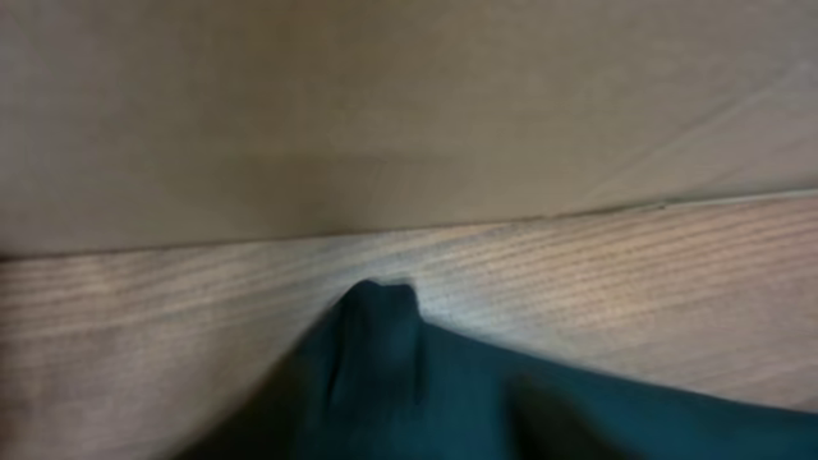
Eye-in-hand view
Please say distance from gripper finger tip until the dark fabric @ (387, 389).
Answer:
15.2 cm.
